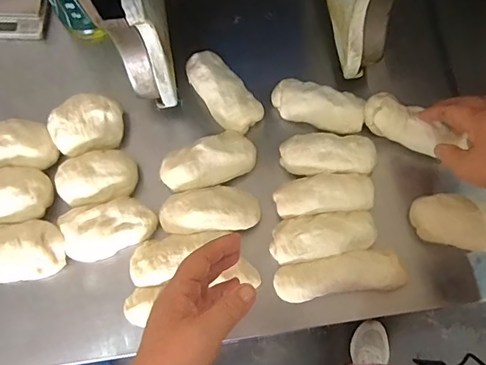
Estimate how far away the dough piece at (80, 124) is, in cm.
52.0
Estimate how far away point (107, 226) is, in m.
0.470
